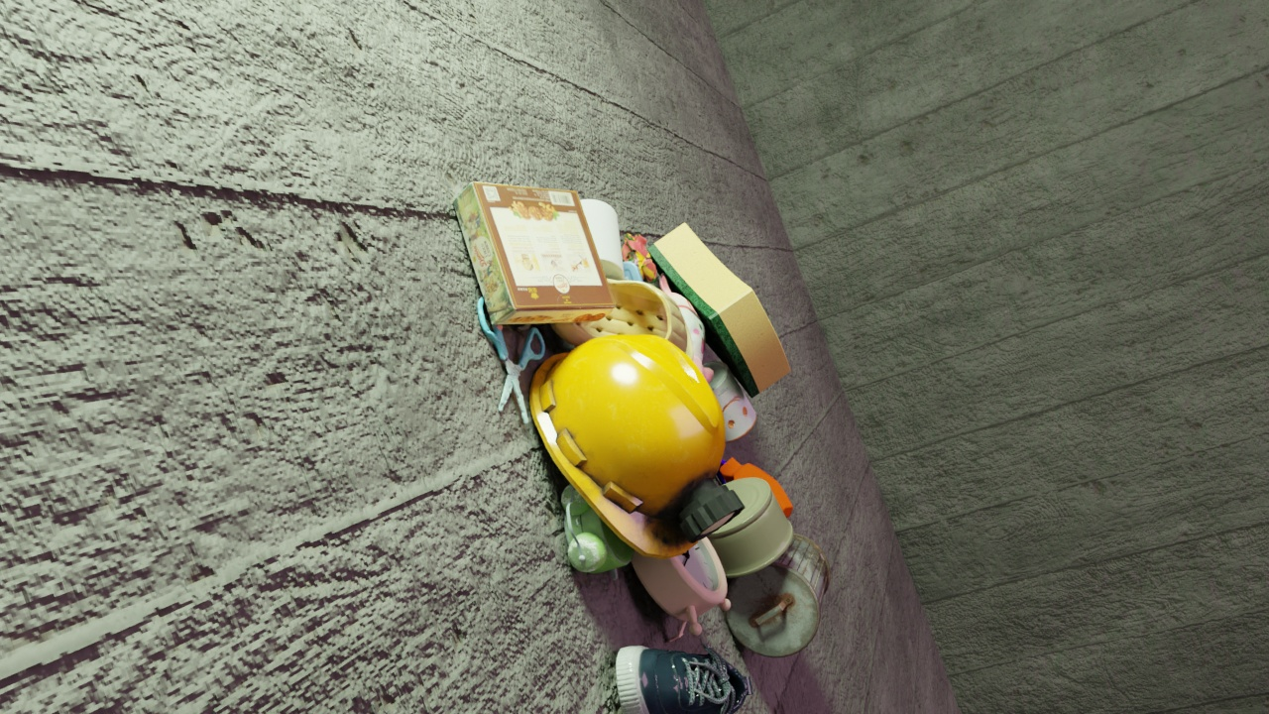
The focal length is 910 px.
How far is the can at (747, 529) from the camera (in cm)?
123.9
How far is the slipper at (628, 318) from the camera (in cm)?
108.0
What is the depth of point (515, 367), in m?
0.920
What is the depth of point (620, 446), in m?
0.875
